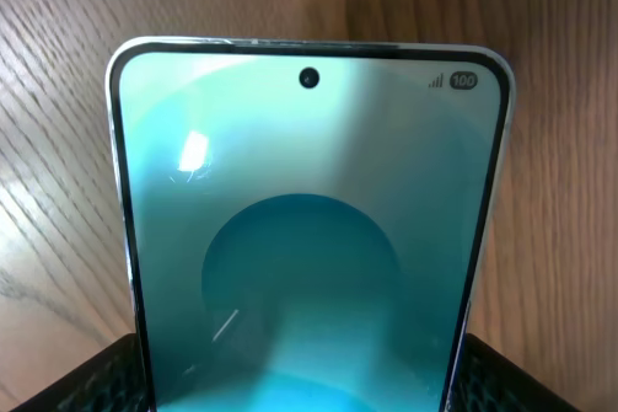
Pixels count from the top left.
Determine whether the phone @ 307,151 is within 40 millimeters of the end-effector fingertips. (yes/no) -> no
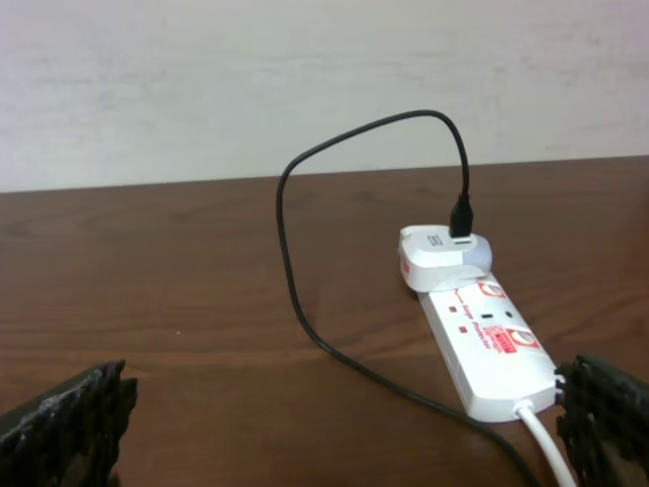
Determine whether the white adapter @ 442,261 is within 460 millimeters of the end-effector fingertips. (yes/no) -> yes
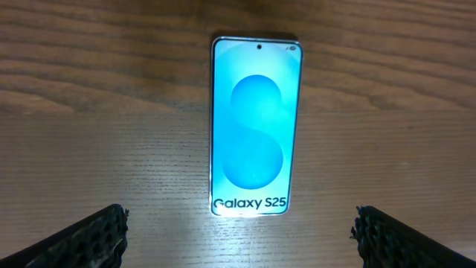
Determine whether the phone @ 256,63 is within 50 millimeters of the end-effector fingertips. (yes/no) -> no
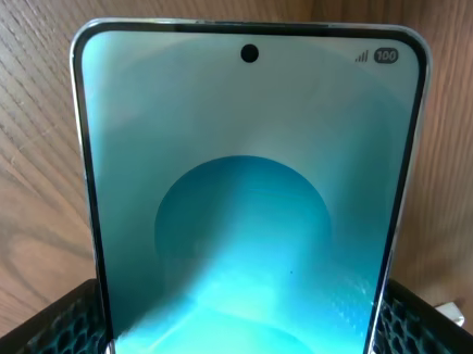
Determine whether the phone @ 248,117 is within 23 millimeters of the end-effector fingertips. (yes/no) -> no
